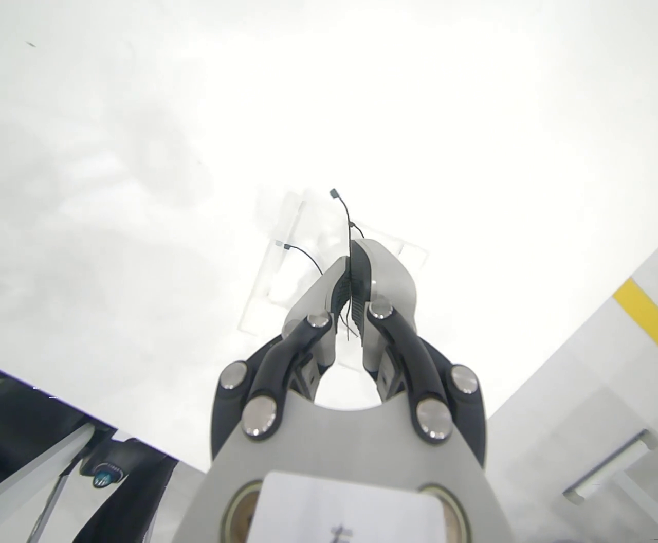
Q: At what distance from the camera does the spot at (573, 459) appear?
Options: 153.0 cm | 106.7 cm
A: 106.7 cm
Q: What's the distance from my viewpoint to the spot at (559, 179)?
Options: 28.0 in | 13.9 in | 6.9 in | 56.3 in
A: 6.9 in
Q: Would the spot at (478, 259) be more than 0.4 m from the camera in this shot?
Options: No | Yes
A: No
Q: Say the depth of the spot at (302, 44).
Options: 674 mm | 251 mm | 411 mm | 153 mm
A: 153 mm
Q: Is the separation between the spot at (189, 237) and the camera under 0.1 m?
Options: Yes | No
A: No
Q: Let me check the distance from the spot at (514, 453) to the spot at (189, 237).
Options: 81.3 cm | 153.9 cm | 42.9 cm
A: 153.9 cm
